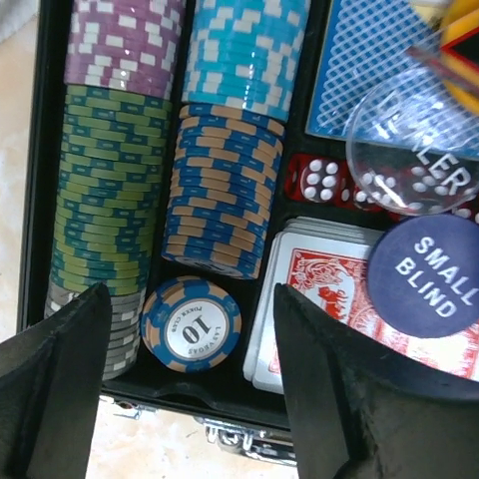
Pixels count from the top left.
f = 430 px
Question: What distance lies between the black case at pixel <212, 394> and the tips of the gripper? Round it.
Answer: 5 cm

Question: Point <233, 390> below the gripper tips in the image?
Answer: yes

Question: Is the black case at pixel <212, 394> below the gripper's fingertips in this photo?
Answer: yes

